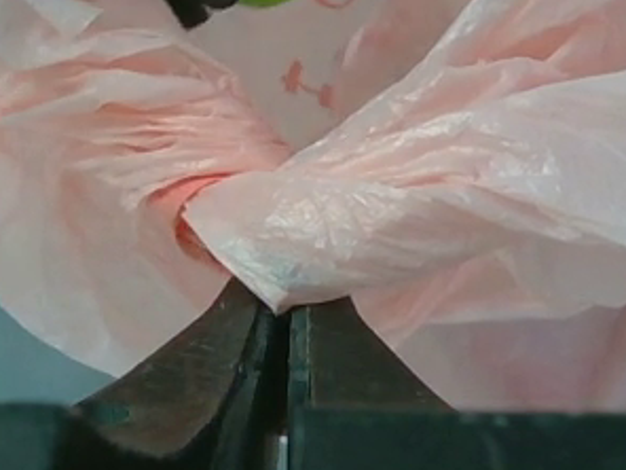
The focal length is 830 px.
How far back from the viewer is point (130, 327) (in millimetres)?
166

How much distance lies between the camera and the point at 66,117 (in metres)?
0.146

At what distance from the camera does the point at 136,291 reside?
0.529 ft

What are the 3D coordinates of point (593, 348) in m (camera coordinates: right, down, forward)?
(0.098, 0.039, 0.293)

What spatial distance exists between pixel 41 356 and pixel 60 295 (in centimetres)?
48.6

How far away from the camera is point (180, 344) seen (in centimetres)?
9.8

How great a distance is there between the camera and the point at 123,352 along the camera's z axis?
0.547 feet

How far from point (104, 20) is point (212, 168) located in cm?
3.7

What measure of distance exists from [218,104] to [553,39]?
0.284 ft

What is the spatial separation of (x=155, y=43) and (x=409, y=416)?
0.388ft

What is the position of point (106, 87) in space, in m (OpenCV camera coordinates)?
(-0.036, -0.026, 0.143)

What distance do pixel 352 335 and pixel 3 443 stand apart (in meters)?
0.069

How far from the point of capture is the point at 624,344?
28.9 centimetres

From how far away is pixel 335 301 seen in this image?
11.3cm

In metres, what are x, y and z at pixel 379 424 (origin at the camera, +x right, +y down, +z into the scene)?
(0.003, 0.008, 0.035)

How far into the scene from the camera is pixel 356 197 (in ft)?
0.388

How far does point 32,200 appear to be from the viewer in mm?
153
